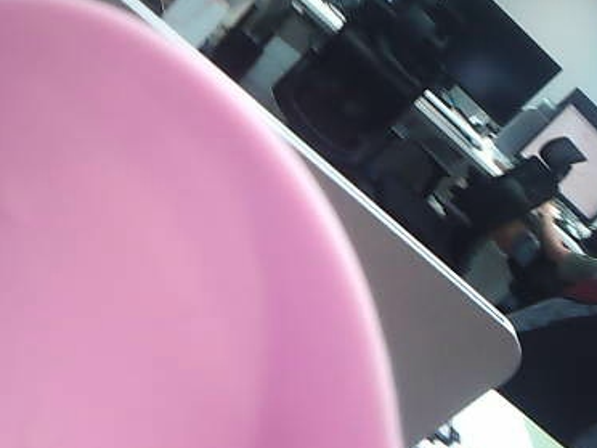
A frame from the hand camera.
**Check whether the distance from the camera to point [373, 4] is below 1.7 m. Reply YES or NO.**
NO.

**i need the depth for point [491, 440]**
Approx. 1.33 m.

**the depth at point [469, 183]?**
Approx. 3.94 m.

**Give the depth of point [588, 397] relative to the camera.**
Approx. 2.19 m.

